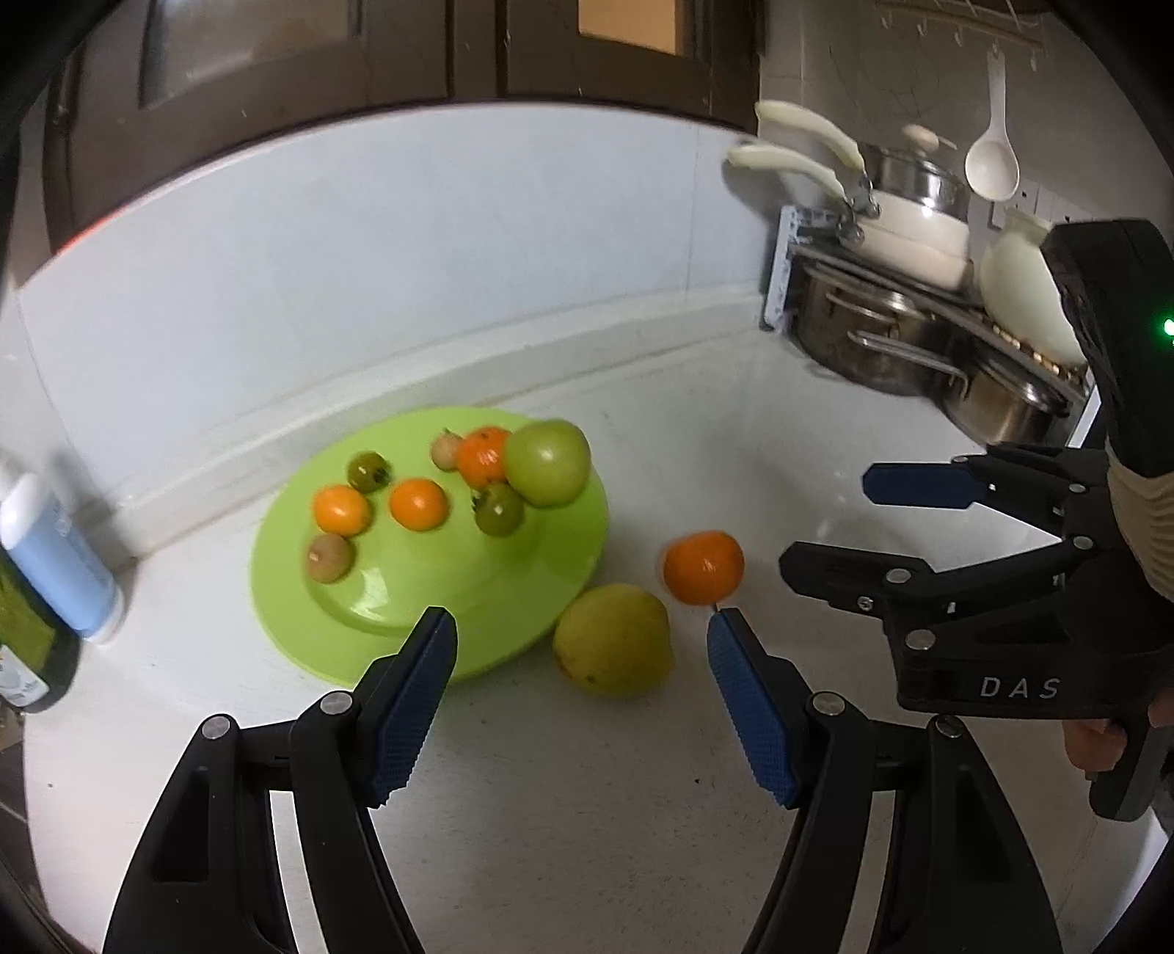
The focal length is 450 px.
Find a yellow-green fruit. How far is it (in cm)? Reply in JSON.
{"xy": [613, 643], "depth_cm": 16.7}
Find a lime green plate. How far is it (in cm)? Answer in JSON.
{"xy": [507, 588], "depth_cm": 22.3}
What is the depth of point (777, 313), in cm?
48.2
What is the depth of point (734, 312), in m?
0.47
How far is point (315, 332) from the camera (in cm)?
26.3
